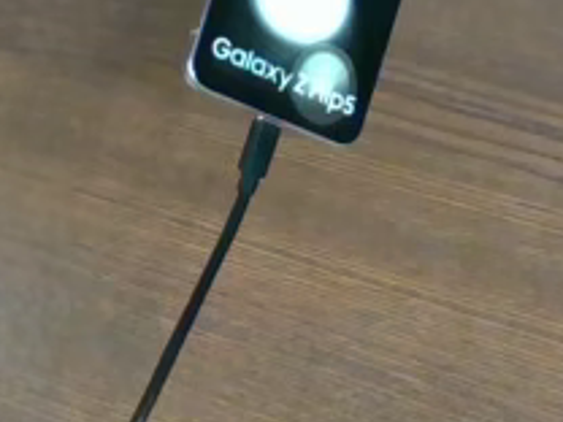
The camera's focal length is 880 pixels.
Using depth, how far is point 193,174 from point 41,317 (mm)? 96 mm.
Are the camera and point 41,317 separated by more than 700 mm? No.
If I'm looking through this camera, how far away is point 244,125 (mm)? 419 mm.
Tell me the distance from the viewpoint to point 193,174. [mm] 413 mm.
